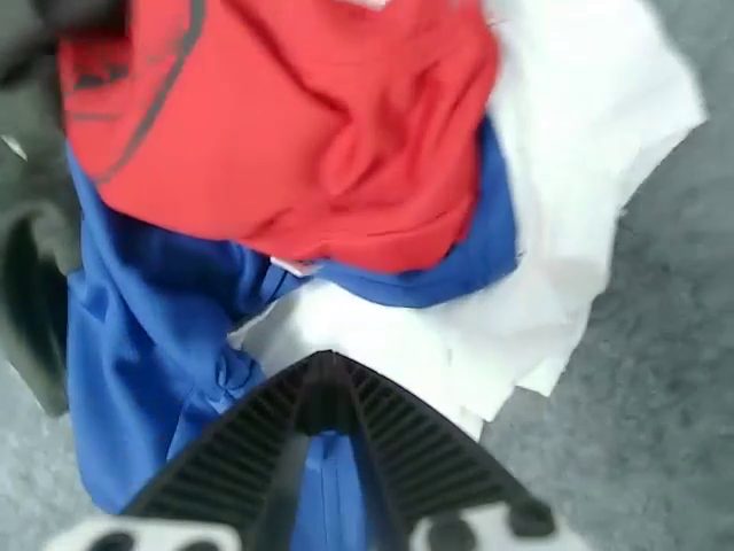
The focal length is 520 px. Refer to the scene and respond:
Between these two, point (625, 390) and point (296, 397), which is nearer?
point (296, 397)

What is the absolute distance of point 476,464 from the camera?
0.298 ft

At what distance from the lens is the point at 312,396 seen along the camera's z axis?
0.114m

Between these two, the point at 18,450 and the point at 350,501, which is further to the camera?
the point at 18,450

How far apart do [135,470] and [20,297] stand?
8.4 cm

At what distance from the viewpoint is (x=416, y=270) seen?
0.167 meters

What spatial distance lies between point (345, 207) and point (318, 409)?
6.2 cm

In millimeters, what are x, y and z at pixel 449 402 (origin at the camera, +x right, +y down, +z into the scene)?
(30, 46, 190)

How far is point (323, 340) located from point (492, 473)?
139 millimetres

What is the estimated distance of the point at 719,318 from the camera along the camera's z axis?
204mm

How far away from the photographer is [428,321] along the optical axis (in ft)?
0.633

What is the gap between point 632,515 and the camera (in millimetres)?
205

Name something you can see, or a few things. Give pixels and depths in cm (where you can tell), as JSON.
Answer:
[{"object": "blue shirt", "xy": [139, 356], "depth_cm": 19.3}, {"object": "white shirt", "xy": [574, 230]}, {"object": "red shirt", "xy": [286, 127], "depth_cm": 13.6}]

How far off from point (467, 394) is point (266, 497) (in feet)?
0.374

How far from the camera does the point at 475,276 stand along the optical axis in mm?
172

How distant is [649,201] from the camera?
0.691ft

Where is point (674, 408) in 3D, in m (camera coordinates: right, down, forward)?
(0.122, 0.052, 0.205)

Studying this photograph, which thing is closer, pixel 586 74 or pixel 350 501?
pixel 586 74
